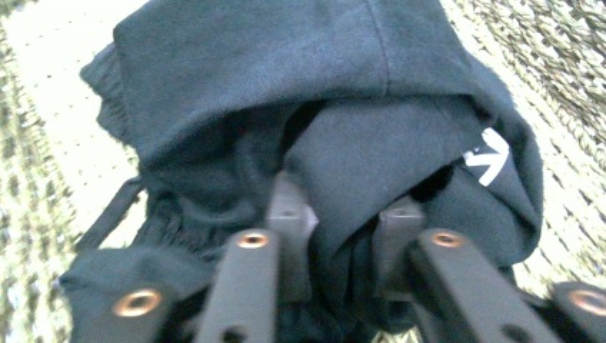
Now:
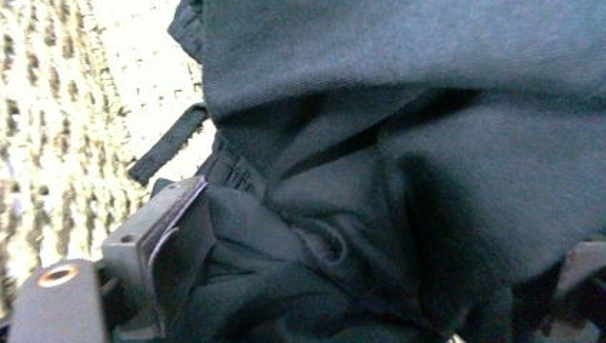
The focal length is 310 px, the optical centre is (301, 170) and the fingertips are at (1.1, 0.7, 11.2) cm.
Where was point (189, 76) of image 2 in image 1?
[123, 152]
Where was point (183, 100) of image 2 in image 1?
[119, 175]
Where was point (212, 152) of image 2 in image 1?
[146, 219]
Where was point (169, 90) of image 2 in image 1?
[107, 168]
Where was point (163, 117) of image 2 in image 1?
[104, 192]
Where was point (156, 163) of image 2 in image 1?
[100, 235]
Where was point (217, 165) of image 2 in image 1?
[151, 229]
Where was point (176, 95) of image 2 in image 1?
[113, 171]
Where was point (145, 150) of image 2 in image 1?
[89, 224]
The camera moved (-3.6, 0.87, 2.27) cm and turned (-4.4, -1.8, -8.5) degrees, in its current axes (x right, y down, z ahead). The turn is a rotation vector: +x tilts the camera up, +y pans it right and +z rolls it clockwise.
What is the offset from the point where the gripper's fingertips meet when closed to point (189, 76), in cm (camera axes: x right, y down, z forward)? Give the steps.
In image 1: (123, 152)
Lens distortion: small
Without the rotation = (123, 152) rotated by (4.4, 1.8, 8.5) degrees = (140, 103)
Parallax in x = 140 - 189 = -49 px
Pixels from centre = 140 - 301 = -161 px
Depth = (focal length * move right - pixels from centre * move ahead) / parallax = (310 * (-3.6) - (-161) * 2.27) / (-49) = (-1116 - (-365.47)) / (-49) = -750.53 / (-49) = 15.3 cm
Right of the camera = (x - centre x) * depth / focal length = (189 - 301) * 15.3 / 310 = -5.5 cm
Down from the camera = (y - centre y) * depth / focal length = (76 - 170) * 15.3 / 310 = -4.6 cm
From the fingertips = (right, down, depth) - fingertips = (-5.5, -4.6, 15.3) - (1.1, 0.7, 11.2) = (-6.6, -5.3, 4.1) cm
Between the fingers? no
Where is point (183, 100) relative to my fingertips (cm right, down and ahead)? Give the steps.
In image 1: (119, 175)
Lens distortion: small
Without the rotation = (119, 175) rotated by (4.4, 1.8, 8.5) degrees = (134, 125)
Parallax in x = 134 - 183 = -49 px
Pixels from centre = 134 - 301 = -167 px
Depth = (focal length * move right - pixels from centre * move ahead) / parallax = (310 * (-3.6) - (-167) * 2.27) / (-49) = (-1116 - (-379.09)) / (-49) = -736.91 / (-49) = 15.0 cm
Right of the camera = (x - centre x) * depth / focal length = (183 - 301) * 15.0 / 310 = -5.7 cm
Down from the camera = (y - centre y) * depth / focal length = (100 - 170) * 15.0 / 310 = -3.4 cm
From the fingertips = (right, down, depth) - fingertips = (-5.7, -3.4, 15.0) - (1.1, 0.7, 11.2) = (-6.8, -4.1, 3.8) cm
Between the fingers? no
